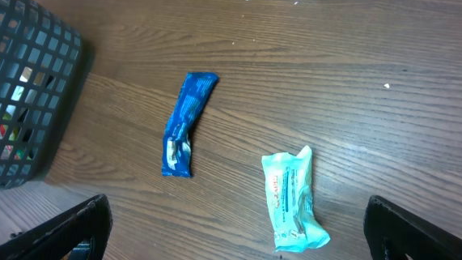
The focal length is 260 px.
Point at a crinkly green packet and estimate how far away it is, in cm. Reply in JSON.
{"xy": [300, 234], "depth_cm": 30.5}
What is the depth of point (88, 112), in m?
0.560
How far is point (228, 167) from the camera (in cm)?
40.9
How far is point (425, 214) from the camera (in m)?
0.301
